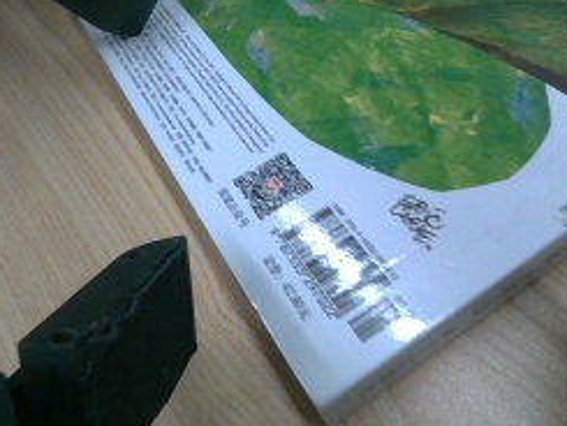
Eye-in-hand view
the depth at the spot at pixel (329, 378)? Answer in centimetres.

9.5cm or so.

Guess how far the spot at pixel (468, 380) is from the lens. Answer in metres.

0.100m, roughly.

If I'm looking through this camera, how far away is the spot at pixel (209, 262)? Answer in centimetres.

Close to 12.8cm.

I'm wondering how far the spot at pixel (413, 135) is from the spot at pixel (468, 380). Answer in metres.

roughly 0.053m

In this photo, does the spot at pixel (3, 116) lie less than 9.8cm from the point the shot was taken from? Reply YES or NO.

NO.

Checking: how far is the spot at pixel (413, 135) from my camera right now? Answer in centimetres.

It's 10.6cm away.

